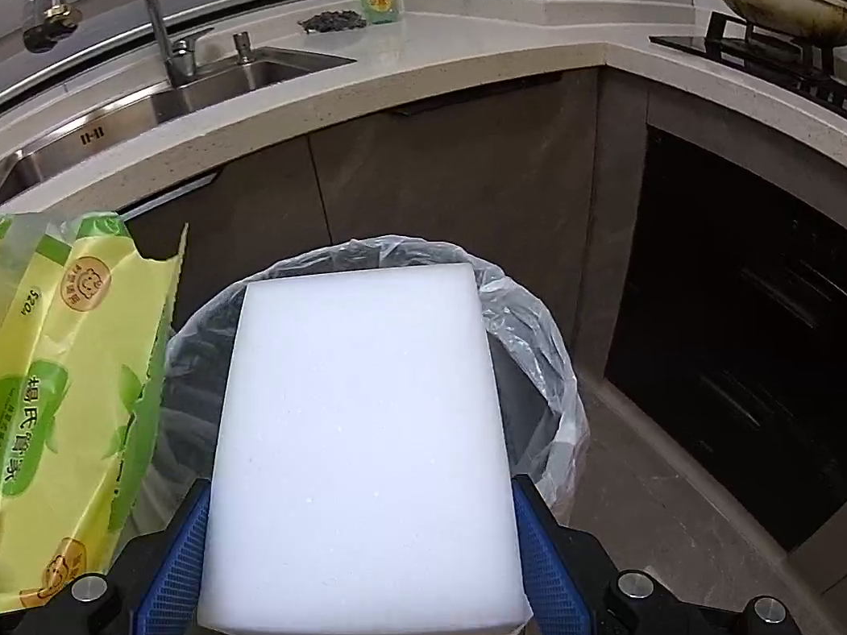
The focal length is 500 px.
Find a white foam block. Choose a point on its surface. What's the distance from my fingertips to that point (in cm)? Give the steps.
Where the fingertips would meet: pixel (366, 500), depth ≈ 12.9 cm
White foam block: pixel (360, 450), depth ≈ 11.1 cm
Forward = object depth - fingertip depth = 11.1 - 12.9 = -1.8 cm
Right of the fingertips ≈ -0.2 cm
Down from the fingertips ≈ -1.7 cm
Straight-line distance = sqrt(forward^2 + right^2 + down^2) = sqrt((-1.8)^2 + (-0.2)^2 + (-1.7)^2) = 2.5 cm
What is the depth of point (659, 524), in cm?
85.8
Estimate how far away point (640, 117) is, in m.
0.632
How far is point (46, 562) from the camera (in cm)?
9.8
